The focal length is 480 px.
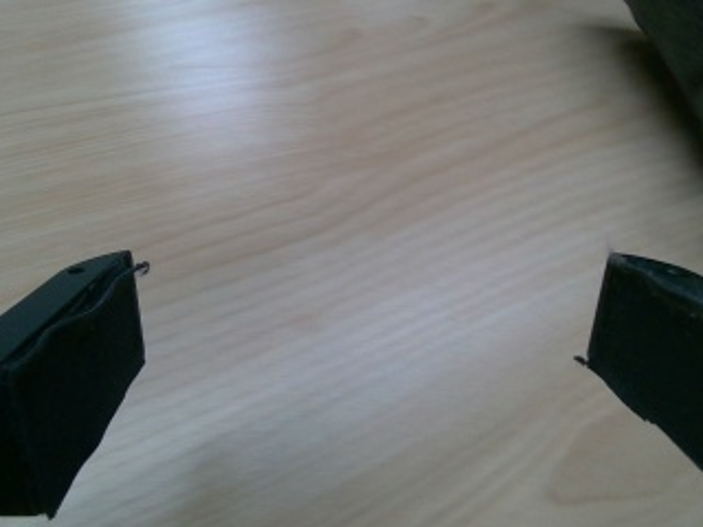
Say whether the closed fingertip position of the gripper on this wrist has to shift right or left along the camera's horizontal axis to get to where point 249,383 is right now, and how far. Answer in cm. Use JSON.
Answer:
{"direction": "left", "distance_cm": 3.3}

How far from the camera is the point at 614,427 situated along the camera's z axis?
0.155 meters

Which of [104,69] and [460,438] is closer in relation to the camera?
[460,438]

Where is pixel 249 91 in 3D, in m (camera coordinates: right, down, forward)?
(-0.049, -0.081, 0.222)

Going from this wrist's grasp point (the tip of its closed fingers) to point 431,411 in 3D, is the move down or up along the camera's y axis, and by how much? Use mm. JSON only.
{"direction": "down", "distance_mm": 44}

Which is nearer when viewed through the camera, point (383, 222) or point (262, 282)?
point (262, 282)

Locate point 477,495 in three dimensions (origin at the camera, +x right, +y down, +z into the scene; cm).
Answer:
(3.6, 6.6, 13.8)

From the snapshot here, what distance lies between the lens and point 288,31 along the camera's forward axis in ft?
0.827

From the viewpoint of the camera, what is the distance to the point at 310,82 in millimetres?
230

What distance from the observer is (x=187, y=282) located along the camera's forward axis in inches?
6.41

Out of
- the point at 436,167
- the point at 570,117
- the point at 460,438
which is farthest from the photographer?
the point at 570,117

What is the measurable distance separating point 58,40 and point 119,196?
11.3cm

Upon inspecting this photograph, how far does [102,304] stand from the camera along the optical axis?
2.95 inches

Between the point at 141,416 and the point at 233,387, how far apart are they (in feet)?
0.092

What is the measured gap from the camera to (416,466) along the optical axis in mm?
140

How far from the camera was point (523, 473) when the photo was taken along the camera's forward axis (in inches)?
5.62

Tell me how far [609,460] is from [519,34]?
0.229 m

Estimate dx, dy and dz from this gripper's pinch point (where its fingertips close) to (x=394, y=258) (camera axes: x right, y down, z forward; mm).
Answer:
(14, -4, 67)

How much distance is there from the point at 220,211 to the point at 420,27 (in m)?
0.167

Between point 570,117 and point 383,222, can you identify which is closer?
point 383,222

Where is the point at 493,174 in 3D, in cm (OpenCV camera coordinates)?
(6.0, -3.8, 21.0)

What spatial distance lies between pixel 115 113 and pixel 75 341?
0.554 feet

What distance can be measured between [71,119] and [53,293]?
0.529ft

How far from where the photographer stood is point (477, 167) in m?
0.212

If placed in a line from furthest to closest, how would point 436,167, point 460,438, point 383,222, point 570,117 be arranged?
point 570,117
point 436,167
point 383,222
point 460,438

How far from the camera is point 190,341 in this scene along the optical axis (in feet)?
0.496

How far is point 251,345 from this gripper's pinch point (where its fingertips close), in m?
0.059
